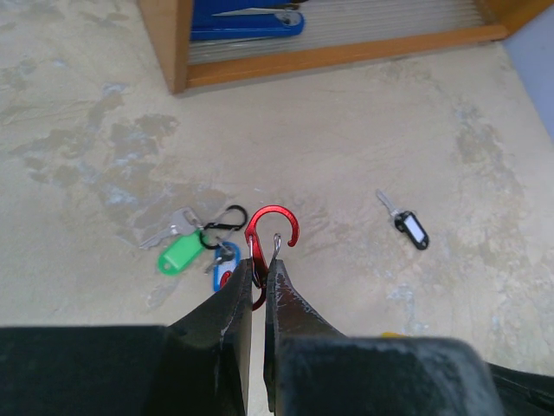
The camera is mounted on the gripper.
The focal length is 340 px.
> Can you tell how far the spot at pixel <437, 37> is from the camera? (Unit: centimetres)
Around 42.6 centimetres.
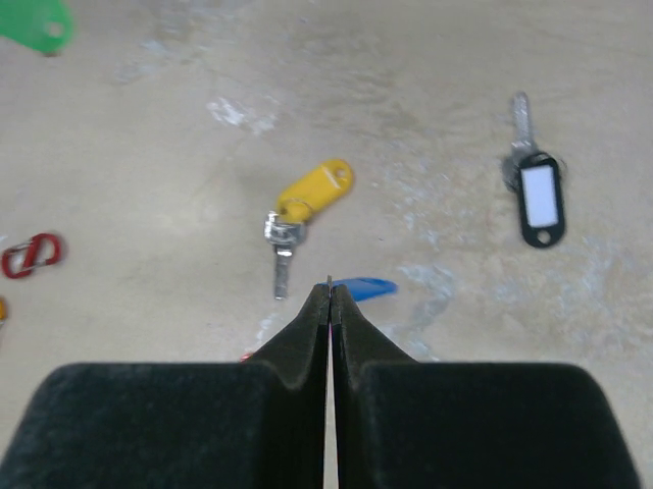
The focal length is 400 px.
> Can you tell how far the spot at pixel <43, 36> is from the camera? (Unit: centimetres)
Around 28.0 centimetres.
